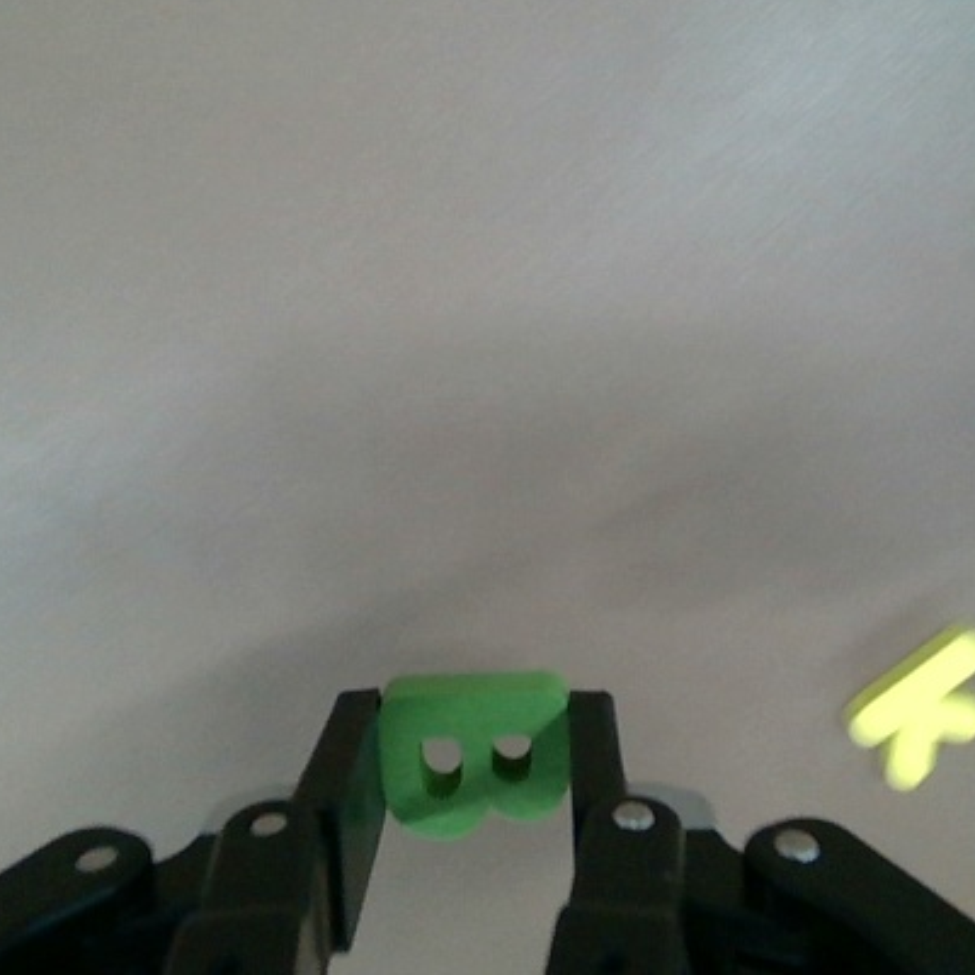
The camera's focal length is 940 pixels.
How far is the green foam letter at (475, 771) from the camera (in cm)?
15.0
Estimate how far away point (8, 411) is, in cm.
22.2
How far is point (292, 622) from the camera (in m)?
0.223
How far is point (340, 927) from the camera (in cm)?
12.5
